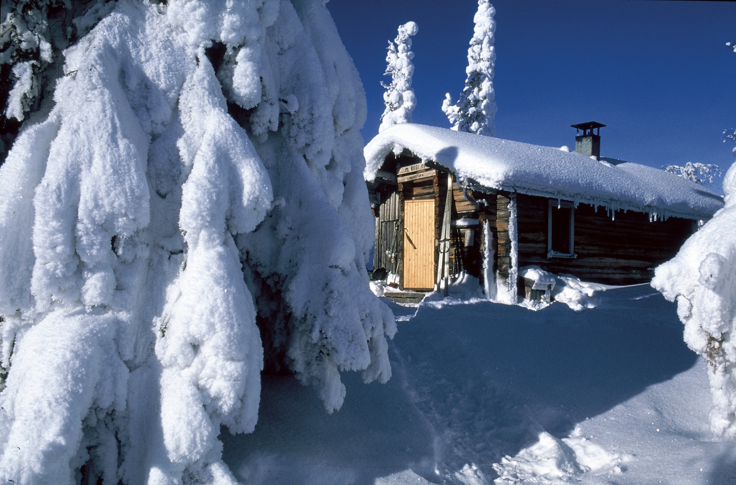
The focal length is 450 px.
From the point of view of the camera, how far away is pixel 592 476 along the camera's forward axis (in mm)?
3471

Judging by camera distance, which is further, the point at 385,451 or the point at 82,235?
the point at 385,451

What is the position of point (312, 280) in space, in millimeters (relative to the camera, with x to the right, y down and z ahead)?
(-423, 292, 3441)

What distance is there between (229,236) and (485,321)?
4771 mm

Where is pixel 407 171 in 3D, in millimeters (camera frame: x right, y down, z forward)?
(1128, -2027, 12789)

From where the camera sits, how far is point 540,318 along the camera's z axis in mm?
7172

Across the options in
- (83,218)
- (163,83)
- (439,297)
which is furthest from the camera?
(439,297)

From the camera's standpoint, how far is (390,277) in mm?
13773

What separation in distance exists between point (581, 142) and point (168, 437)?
17.2 meters

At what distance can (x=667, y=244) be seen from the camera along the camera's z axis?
13680 mm

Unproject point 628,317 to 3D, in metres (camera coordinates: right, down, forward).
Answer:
(4.23, 1.22, 7.29)

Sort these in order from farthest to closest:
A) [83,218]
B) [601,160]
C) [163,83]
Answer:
[601,160] → [163,83] → [83,218]

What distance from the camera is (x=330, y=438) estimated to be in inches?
139

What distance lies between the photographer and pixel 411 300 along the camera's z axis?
39.3 ft

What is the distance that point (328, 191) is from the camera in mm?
4168

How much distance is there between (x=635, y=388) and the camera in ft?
16.5

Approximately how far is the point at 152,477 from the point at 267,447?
0.95 metres

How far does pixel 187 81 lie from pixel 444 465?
11.5 ft

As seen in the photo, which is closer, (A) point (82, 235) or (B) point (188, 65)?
(A) point (82, 235)

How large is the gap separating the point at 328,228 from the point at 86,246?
160cm

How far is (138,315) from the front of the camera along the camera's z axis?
111 inches

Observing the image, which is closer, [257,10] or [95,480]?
[95,480]

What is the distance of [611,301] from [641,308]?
119 cm
